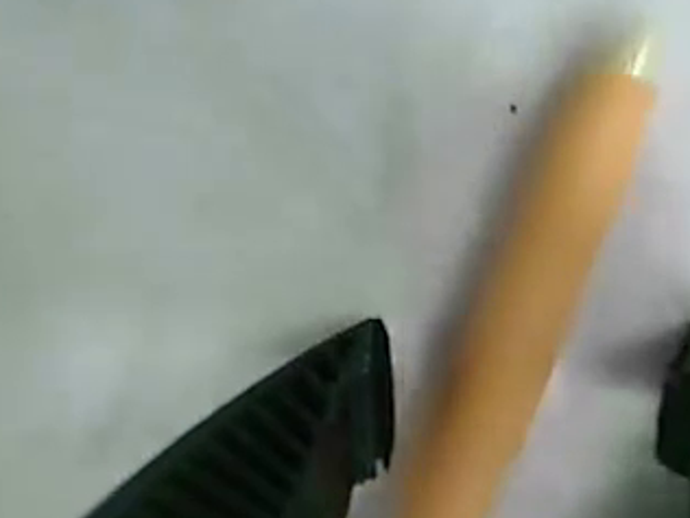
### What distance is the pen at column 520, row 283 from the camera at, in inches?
5.1

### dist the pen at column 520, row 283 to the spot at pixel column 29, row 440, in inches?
2.9

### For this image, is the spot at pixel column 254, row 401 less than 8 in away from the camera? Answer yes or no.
Yes.

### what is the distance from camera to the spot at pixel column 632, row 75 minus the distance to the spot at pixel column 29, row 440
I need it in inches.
-1.0

